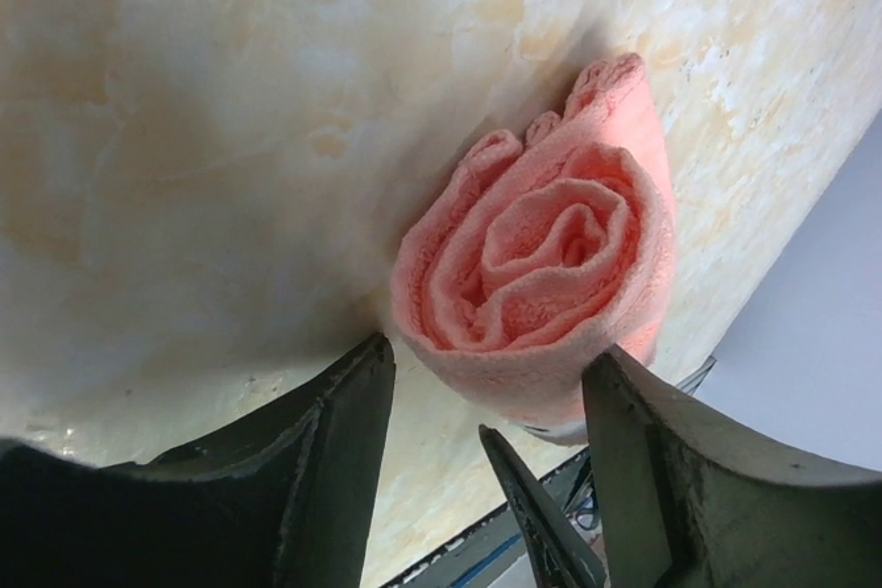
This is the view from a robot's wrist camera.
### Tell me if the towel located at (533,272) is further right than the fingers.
yep

